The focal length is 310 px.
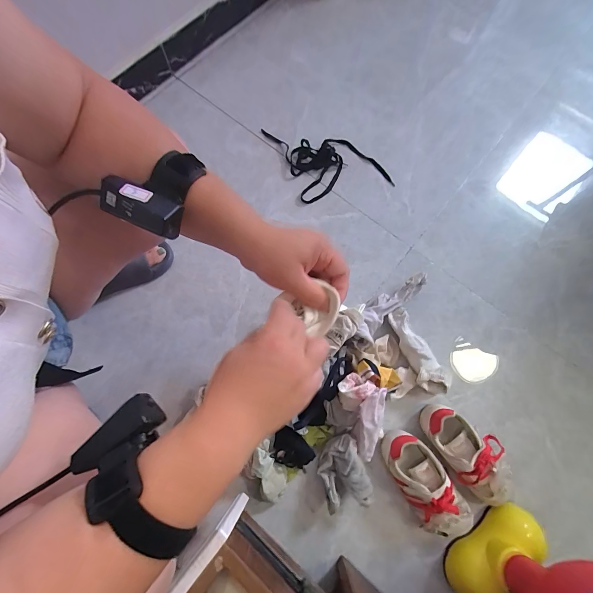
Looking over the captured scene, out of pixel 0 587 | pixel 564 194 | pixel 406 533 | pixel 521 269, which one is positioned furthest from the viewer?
pixel 564 194

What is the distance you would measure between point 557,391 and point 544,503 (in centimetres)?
22.8

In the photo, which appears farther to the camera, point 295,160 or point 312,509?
point 295,160

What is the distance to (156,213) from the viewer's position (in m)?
0.258

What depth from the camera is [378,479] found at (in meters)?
0.603

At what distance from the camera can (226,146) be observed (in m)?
0.843

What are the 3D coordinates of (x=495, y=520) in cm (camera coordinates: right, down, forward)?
(36.2, 40.9, 56.0)

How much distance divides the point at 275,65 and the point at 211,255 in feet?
2.030

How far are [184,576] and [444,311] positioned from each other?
2.151 ft

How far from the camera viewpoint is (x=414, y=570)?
1.863 ft

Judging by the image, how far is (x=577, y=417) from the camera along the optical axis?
662mm

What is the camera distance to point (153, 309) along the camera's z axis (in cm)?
69.9

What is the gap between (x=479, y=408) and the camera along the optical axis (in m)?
0.660

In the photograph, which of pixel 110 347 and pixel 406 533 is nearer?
pixel 406 533

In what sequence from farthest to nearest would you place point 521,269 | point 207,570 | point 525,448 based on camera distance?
point 521,269 > point 525,448 > point 207,570

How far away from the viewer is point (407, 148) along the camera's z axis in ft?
2.697

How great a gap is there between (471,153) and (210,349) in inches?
32.41

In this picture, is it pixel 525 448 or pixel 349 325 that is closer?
pixel 349 325

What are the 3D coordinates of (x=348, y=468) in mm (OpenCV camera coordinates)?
(95, 313, 559)

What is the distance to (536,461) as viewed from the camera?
2.098ft

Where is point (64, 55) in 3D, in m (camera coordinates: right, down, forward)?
(-0.197, -0.204, 0.260)

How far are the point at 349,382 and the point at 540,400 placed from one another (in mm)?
451

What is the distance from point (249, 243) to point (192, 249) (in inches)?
19.30
